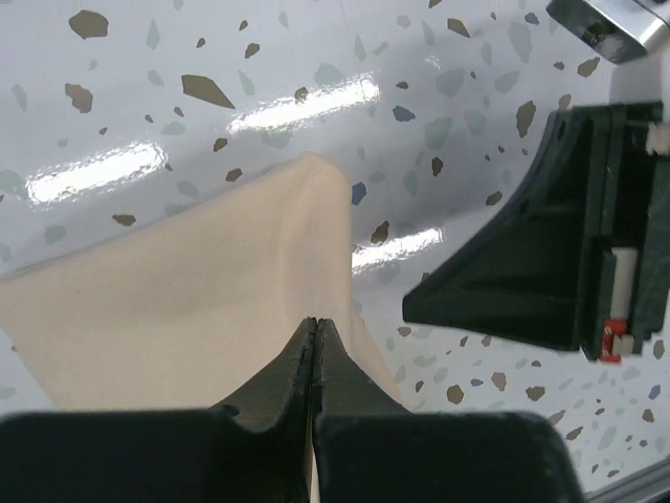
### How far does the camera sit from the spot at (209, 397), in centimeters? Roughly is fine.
28

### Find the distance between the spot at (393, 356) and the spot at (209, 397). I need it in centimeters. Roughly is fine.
14

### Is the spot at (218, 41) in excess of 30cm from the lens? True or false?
False.

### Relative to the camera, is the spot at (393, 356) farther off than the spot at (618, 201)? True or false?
True.

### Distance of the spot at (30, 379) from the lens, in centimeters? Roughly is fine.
26

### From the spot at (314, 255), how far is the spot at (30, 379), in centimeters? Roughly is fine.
20

